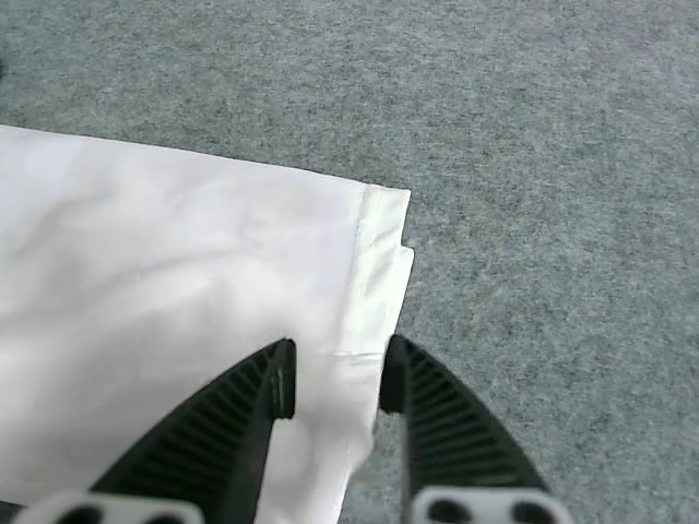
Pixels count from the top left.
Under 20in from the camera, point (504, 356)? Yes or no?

yes

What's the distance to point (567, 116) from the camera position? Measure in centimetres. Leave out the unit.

27.4

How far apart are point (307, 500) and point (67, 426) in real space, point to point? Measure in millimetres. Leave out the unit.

89

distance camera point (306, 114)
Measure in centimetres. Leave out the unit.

26.5

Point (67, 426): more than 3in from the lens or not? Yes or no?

yes

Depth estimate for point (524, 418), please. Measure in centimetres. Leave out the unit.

18.8

